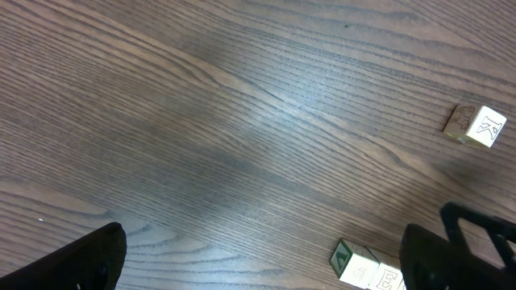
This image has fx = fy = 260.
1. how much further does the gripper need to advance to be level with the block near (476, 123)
Approx. 15.0 centimeters.
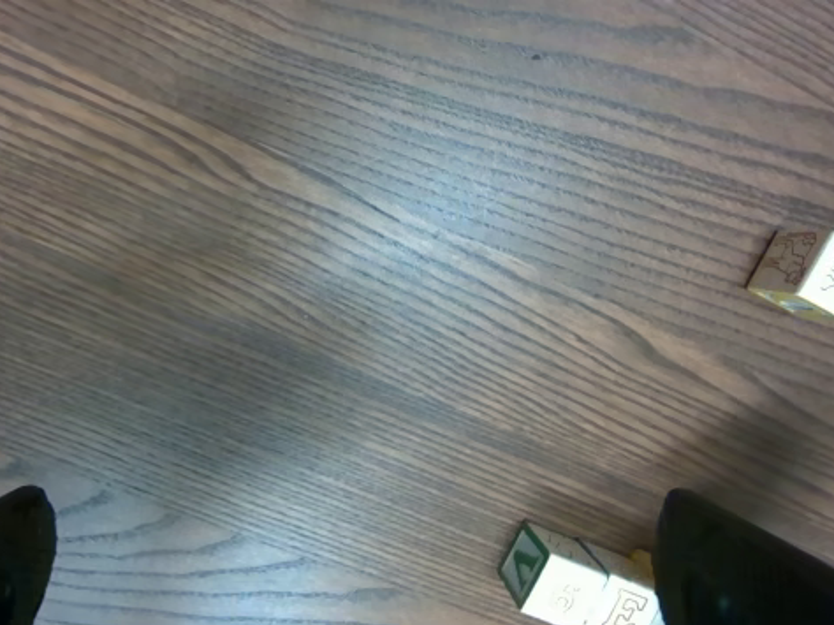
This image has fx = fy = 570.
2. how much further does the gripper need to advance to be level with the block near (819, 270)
Approx. 15.0 centimeters.
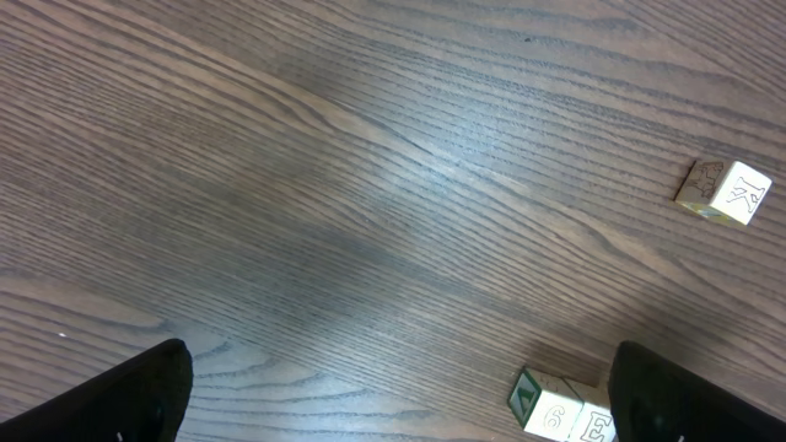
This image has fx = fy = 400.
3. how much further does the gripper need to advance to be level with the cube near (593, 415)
Approx. 10.2 centimeters.
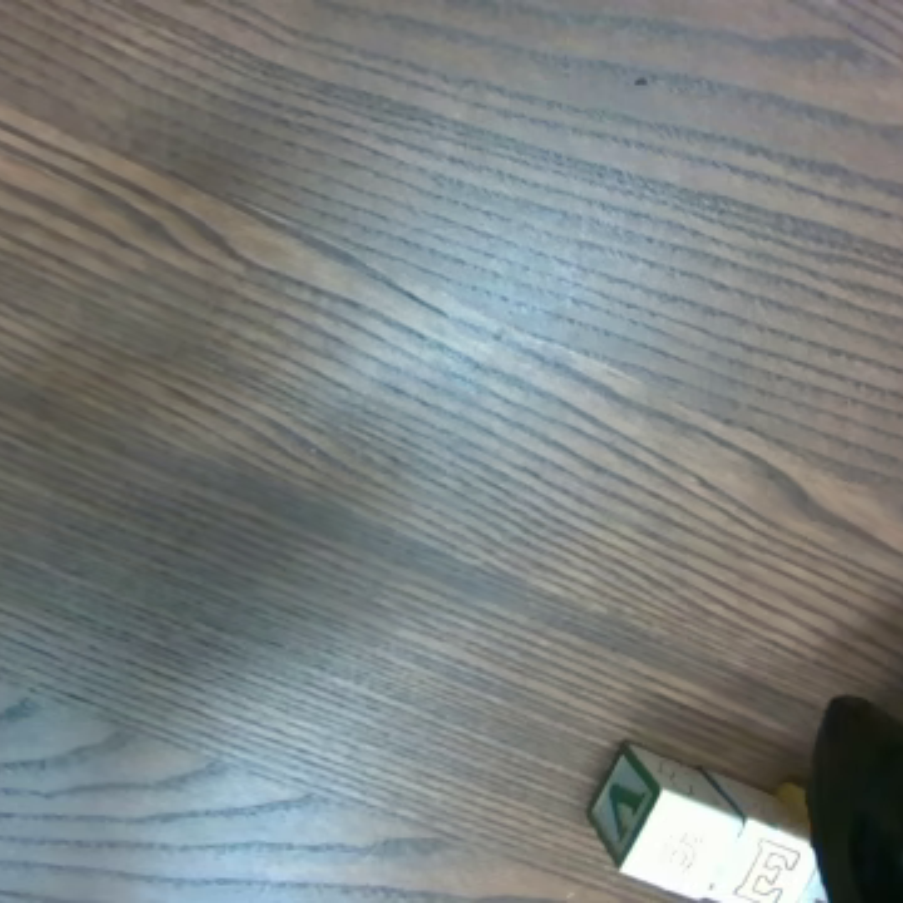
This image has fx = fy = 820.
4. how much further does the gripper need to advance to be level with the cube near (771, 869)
Approx. 9.9 centimeters.
